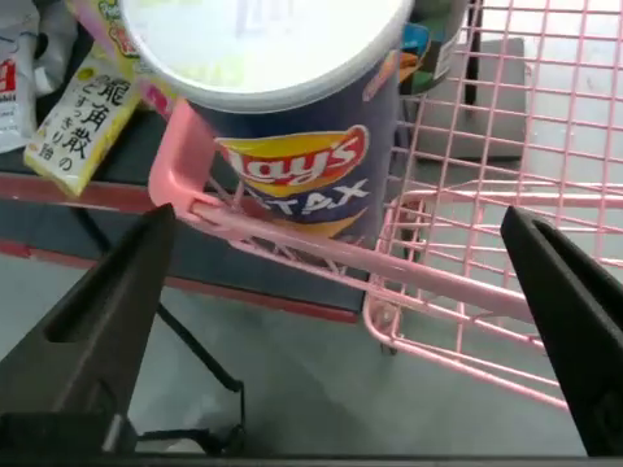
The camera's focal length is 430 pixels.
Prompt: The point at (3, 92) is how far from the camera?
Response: 0.550 metres.

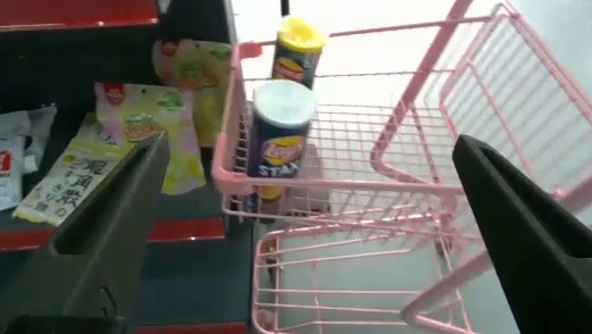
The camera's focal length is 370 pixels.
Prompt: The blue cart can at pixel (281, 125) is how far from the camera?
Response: 0.381 metres.

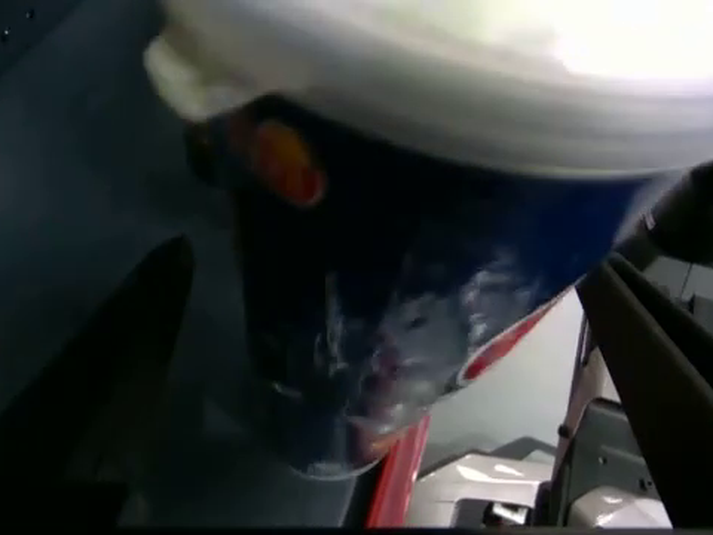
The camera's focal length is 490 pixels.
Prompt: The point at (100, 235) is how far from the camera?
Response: 0.249 metres.

